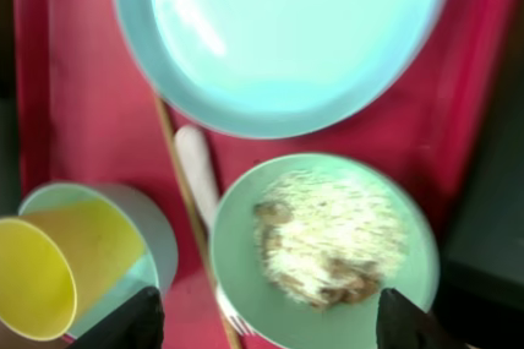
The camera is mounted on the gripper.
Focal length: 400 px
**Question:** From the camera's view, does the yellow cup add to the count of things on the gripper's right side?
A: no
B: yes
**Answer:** A

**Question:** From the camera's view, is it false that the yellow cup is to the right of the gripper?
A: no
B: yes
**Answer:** B

